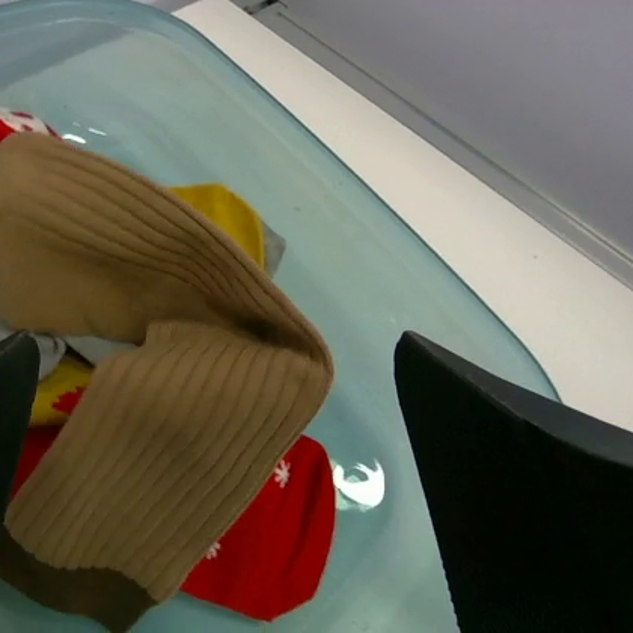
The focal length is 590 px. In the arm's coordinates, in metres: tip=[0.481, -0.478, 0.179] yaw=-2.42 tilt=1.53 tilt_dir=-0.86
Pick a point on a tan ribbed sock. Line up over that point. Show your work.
Tan ribbed sock: at (186, 421)
Spot straight below the gripper: (171, 472)
Gap right in the image ≈ 0.003 m
Gap up in the image ≈ 0.016 m
Image right, in the arm's axes = (cos(yaw), sin(yaw)) = (cos(-2.42), sin(-2.42)) = (-0.751, -0.661)
Image up, in the arm's axes = (-sin(yaw), cos(yaw)) = (0.661, -0.751)
Move = gap right · image right + gap up · image up = 0.003 · (-0.751, -0.661) + 0.016 · (0.661, -0.751) = (0.008, -0.014) m
Target = tip + move = (0.481, -0.478) + (0.008, -0.014) = (0.489, -0.492) m
Distance to move = √(0.008² + (-0.014)²) = 0.016 m
Lined up before moving (within 0.02 m)? 0.016 < 0.02, so yes
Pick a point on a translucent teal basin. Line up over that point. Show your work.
Translucent teal basin: at (112, 71)
Spot straight below the gripper: (171, 472)
Gap right in the image ≈ -0.052 m
Gap up in the image ≈ 0.292 m
Image right, in the arm's axes = (cos(yaw), sin(yaw)) = (cos(-2.42), sin(-2.42)) = (-0.751, -0.661)
Image up, in the arm's axes = (-sin(yaw), cos(yaw)) = (0.661, -0.751)
Move = gap right · image right + gap up · image up = -0.052 · (-0.751, -0.661) + 0.292 · (0.661, -0.751) = (0.232, -0.185) m
Target = tip + move = (0.481, -0.478) + (0.232, -0.185) = (0.713, -0.663) m
Distance to move = √(0.232² + (-0.185)²) = 0.297 m
Lined up before moving (within 0.02 m)? 0.297 ≥ 0.02, so no
